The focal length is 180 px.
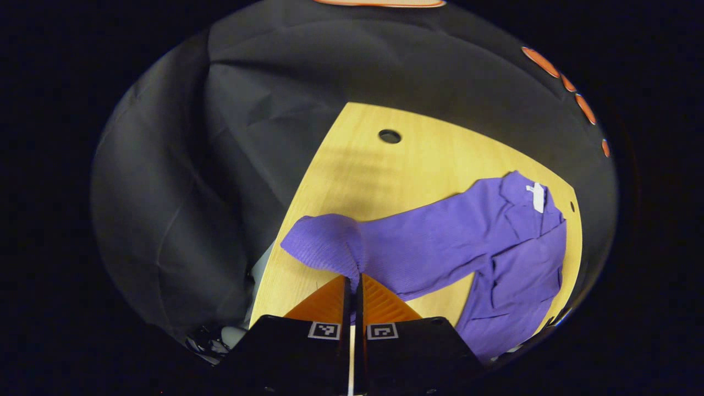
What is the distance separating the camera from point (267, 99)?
0.430 metres

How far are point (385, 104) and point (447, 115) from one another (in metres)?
0.179

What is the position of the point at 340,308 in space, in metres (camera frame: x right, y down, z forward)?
(-0.006, 0.073, 0.086)

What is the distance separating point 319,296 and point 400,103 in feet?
1.635

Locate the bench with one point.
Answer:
(373,176)

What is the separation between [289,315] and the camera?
0.073 meters

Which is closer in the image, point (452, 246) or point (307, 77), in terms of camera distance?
point (452, 246)

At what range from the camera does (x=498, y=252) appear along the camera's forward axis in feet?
0.700

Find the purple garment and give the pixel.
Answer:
(495, 258)

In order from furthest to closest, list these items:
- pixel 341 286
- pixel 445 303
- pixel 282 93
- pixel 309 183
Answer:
pixel 282 93, pixel 309 183, pixel 445 303, pixel 341 286

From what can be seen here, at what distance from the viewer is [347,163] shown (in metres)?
0.321

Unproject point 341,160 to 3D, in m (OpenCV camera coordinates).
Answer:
(-0.019, -0.086, 0.324)

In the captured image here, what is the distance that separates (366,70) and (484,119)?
1.145 ft

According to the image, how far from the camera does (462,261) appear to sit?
0.717ft

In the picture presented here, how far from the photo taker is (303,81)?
37.1cm

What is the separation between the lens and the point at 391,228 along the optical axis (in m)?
0.253

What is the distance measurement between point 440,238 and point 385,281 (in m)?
0.113

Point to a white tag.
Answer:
(538, 196)

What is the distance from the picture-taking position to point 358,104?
0.424m

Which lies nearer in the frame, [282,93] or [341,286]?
[341,286]
